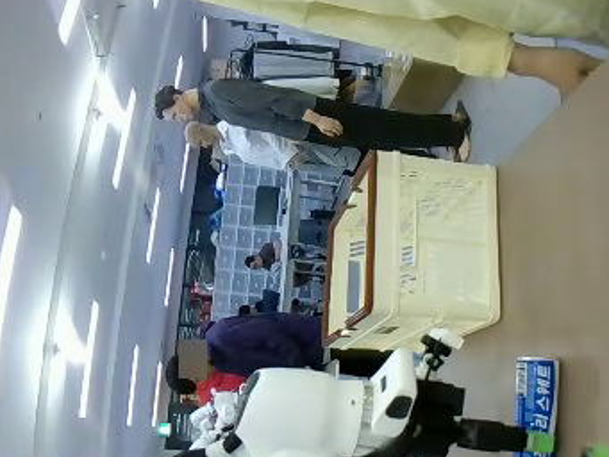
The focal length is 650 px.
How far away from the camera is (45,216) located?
3.707 metres

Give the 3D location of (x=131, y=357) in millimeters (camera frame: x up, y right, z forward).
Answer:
(-1067, -1462, 5244)

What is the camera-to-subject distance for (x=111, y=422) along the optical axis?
5070 mm

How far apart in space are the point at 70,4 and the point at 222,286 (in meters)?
2.655

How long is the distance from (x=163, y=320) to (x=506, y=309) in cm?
479.9

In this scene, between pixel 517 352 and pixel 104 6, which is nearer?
pixel 517 352

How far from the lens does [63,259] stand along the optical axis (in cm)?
406.5

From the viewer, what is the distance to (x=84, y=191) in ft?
14.383

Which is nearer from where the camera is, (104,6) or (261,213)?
(104,6)

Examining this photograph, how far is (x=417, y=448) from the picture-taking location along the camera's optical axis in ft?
1.941

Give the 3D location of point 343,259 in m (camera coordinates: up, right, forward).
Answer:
(-0.058, 0.073, 1.215)

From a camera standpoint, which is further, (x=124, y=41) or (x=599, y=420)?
(x=124, y=41)

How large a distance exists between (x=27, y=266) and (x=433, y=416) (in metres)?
3.319

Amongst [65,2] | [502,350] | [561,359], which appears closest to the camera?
[561,359]

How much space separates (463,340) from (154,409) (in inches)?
190.31

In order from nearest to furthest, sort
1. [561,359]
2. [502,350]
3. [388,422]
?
1. [388,422]
2. [561,359]
3. [502,350]

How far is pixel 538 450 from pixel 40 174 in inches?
135.25

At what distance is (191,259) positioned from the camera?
18.626ft

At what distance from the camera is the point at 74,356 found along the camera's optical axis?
4.264 metres

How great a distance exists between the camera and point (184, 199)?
5.784m

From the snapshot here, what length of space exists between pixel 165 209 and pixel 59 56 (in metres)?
2.264

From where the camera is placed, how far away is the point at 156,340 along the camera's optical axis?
5.407m

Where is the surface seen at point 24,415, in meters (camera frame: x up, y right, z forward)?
(-1.047, -1.629, 3.406)
